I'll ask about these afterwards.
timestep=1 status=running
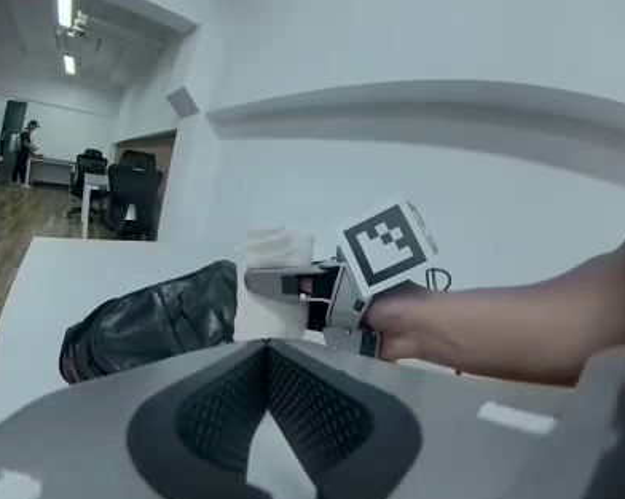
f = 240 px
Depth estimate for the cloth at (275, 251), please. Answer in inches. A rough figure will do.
10
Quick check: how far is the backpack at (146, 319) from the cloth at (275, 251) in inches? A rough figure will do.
11
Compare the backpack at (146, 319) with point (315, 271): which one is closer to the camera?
point (315, 271)
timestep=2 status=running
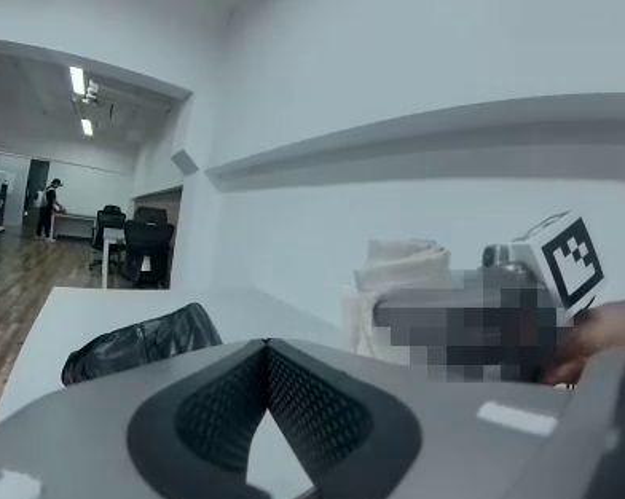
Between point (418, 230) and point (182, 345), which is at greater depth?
point (418, 230)
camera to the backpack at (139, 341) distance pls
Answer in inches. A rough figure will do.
17
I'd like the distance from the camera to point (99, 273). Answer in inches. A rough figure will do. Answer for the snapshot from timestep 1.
19
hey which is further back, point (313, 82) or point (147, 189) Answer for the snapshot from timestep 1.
point (147, 189)
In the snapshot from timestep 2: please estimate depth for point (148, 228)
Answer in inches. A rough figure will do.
80
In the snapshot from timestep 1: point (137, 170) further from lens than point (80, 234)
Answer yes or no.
No
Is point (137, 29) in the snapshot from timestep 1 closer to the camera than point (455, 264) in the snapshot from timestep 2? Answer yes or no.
No
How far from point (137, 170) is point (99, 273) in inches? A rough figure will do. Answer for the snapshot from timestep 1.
71
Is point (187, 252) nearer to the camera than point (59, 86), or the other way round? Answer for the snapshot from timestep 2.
point (187, 252)
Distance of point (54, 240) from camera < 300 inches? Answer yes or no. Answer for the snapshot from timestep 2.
Yes
